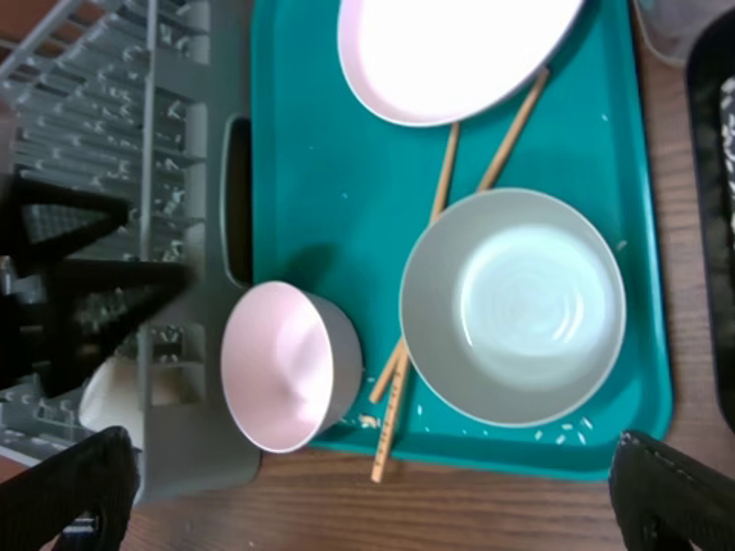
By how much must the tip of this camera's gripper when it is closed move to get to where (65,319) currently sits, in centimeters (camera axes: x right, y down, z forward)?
(-14.1, -1.4, 13.6)

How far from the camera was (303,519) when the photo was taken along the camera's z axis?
0.390 meters

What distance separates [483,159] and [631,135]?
3.43 inches

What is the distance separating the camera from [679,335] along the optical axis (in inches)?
9.47

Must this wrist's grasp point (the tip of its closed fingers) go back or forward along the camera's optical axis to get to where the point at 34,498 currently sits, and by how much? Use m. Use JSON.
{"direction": "back", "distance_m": 0.027}

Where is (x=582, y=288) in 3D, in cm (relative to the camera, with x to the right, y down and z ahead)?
(11.6, 0.7, 26.6)

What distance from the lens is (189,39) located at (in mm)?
425

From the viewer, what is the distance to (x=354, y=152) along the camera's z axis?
380 millimetres

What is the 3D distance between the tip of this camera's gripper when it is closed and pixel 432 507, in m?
0.256

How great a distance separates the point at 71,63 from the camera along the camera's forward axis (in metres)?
0.618

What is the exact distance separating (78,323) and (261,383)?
17.6 cm

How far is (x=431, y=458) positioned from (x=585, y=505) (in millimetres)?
88

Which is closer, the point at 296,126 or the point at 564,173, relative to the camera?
the point at 564,173

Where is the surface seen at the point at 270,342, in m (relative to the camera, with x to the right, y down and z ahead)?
(-0.077, 0.053, 0.398)

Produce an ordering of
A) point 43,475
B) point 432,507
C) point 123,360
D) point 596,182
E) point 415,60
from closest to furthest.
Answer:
point 43,475 < point 596,182 < point 432,507 < point 415,60 < point 123,360

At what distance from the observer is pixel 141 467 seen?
1.167ft

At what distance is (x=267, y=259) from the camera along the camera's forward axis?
1.391 feet

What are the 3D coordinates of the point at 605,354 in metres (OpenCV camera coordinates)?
(0.115, 0.038, 0.239)

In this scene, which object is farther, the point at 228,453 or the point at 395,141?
the point at 228,453

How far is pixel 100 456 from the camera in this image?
0.084 m

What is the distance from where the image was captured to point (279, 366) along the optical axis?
15.84 inches

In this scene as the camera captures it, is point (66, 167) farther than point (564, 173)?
Yes

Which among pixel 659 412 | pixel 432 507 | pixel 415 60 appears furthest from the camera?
pixel 415 60

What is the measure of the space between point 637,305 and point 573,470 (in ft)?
0.296

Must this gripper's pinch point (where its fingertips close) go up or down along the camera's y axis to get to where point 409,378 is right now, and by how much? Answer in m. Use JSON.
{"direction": "down", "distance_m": 0.034}

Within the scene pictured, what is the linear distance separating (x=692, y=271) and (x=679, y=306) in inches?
0.72

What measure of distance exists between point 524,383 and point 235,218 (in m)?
0.276
